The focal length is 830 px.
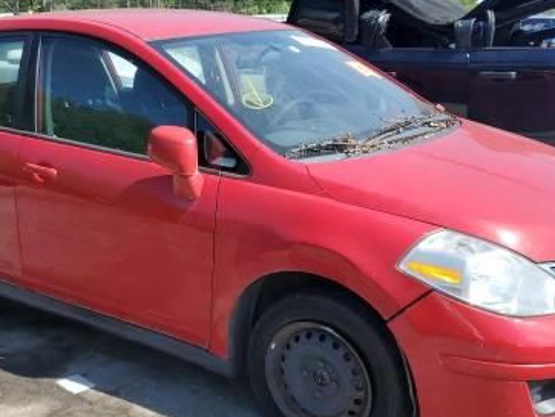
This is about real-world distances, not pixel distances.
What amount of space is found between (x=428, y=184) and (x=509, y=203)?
300 mm

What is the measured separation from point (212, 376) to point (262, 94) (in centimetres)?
136

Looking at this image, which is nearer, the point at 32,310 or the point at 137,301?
the point at 137,301

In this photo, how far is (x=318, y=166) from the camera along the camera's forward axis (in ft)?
10.6

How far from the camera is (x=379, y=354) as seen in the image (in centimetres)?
297

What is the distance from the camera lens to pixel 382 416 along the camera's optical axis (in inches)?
120

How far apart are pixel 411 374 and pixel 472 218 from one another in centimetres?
59

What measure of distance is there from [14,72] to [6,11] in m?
42.6

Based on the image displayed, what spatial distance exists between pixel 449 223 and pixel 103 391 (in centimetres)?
182

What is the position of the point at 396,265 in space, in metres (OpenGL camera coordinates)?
(0.41, -0.20, -2.89)

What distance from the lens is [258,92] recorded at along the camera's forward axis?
3656 millimetres

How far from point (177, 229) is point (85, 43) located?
110 cm

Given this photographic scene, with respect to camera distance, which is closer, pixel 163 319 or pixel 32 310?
pixel 163 319

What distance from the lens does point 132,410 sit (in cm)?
361

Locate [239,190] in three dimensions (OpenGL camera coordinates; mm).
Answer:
(-149, 69, -3265)

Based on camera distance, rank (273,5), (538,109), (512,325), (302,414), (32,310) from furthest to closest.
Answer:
1. (273,5)
2. (538,109)
3. (32,310)
4. (302,414)
5. (512,325)

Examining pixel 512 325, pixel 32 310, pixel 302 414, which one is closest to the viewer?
pixel 512 325

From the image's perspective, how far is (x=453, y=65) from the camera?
684cm

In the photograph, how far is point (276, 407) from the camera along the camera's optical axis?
336 centimetres

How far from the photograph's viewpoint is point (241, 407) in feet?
11.9

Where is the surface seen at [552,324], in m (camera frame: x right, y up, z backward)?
(0.91, -0.39, -2.82)

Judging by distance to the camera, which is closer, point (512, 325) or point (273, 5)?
point (512, 325)

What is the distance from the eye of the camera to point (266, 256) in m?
3.15
